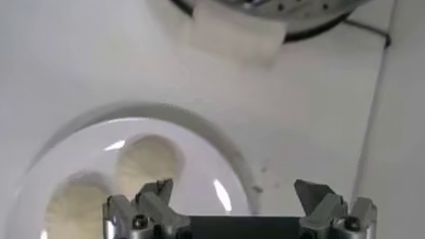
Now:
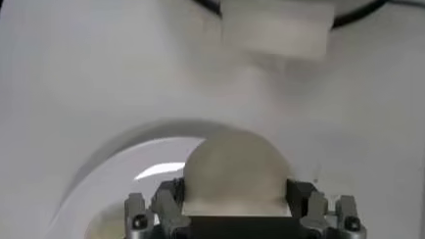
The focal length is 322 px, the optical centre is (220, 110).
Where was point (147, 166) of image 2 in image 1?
[114, 140]
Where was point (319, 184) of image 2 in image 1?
[267, 174]
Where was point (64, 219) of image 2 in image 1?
[32, 180]
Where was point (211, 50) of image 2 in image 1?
[185, 43]
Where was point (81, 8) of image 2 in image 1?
out of view
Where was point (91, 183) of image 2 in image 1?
[61, 150]
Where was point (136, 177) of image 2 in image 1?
[103, 149]
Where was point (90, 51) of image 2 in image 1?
[73, 29]
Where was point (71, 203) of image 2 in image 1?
[41, 165]
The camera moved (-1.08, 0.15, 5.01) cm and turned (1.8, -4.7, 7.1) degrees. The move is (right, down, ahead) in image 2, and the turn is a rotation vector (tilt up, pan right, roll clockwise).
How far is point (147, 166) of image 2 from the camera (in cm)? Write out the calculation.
Match in image 1: (114, 140)
Lens distortion: small
With the camera's turn undone = (114, 140) rotated by (-1.8, 4.7, -7.1) degrees = (147, 160)
Shift in y = 160 − 166 = -6 px, too small to triangulate
Depth by eye ≈ 38.8 cm
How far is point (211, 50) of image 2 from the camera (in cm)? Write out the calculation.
Match in image 1: (185, 43)
Lens distortion: small
With the camera's turn undone = (185, 43) rotated by (-1.8, 4.7, -7.1) degrees = (204, 57)
Shift in x = 204 − 211 = -7 px, too small to triangulate
Depth by eye ≈ 43.4 cm
